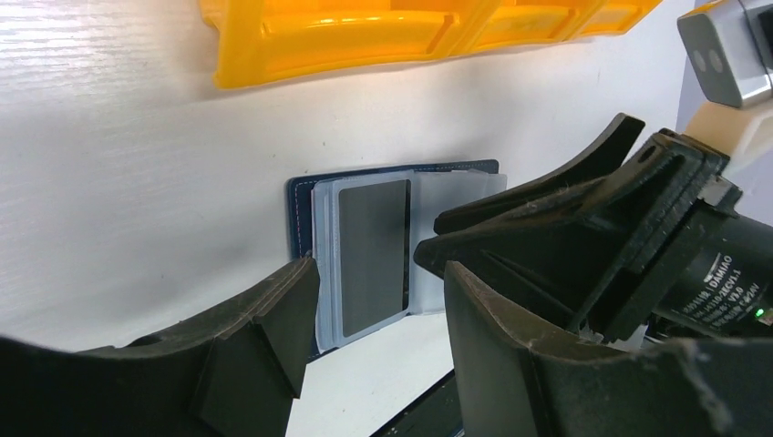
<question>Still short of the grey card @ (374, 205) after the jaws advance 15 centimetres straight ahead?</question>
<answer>no</answer>
